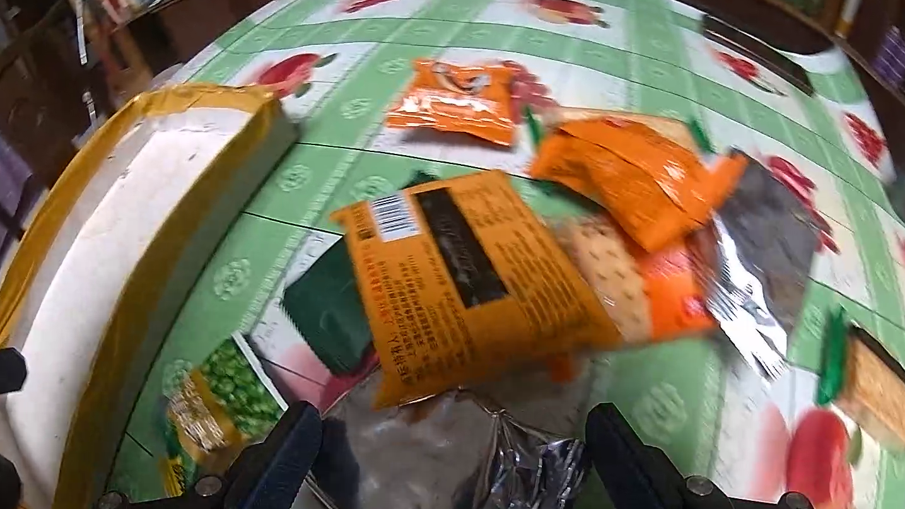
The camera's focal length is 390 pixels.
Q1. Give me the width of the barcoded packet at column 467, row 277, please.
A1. I'd say 69 millimetres.

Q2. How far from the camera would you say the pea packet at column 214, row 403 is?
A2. Approximately 124 millimetres.

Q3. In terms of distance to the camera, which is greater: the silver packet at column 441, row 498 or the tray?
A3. It's the tray.

